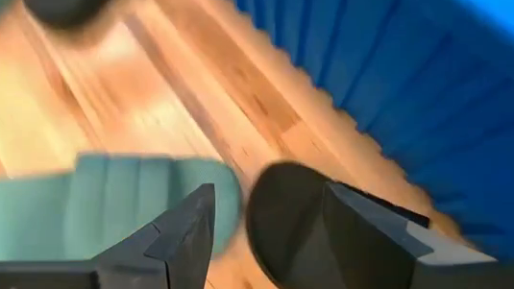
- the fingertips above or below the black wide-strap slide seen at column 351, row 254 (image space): above
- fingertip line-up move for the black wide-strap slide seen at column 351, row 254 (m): right: 0.02 and down: 0.00
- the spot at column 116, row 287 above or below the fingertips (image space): below
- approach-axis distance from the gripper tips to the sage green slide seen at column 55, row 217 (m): 0.14
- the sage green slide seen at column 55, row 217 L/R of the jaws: left
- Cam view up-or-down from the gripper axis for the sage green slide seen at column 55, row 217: down
